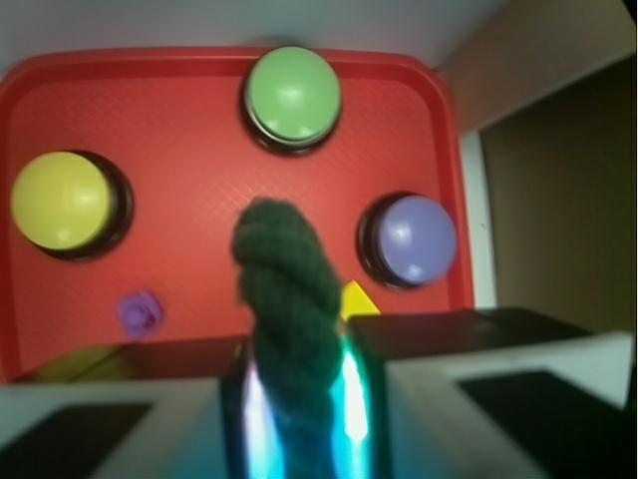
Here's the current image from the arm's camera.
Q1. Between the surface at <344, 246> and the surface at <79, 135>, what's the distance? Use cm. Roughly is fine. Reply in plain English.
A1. Approximately 24 cm.

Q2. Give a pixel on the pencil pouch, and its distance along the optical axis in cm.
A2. I can't spot any pencil pouch.

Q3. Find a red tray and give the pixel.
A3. <178, 111>

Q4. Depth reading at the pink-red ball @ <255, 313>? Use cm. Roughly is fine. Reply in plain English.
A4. The camera can't see the pink-red ball from here.

